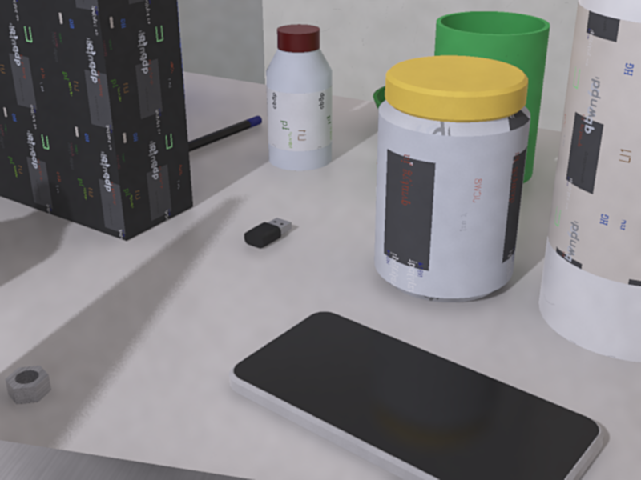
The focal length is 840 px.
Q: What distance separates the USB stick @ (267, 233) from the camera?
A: About 49.8cm from the camera.
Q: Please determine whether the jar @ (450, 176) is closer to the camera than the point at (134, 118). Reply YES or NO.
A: YES.
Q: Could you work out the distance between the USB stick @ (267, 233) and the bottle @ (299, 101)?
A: roughly 12.8cm
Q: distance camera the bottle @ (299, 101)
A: 58.5cm, roughly.
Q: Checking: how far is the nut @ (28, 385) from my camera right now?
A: 36.5cm.
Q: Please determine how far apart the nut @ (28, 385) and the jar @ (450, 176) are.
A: The distance is about 21.5cm.
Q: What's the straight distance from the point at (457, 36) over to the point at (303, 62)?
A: approx 10.7cm
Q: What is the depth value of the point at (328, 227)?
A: Depth: 52.4cm.
